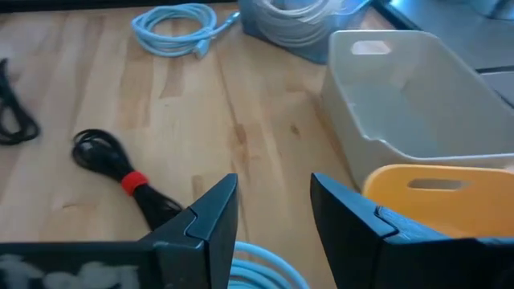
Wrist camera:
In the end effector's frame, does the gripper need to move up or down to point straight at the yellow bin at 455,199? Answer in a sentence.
Shift down.
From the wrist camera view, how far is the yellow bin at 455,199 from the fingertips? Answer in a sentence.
Distance is 7.6 inches.
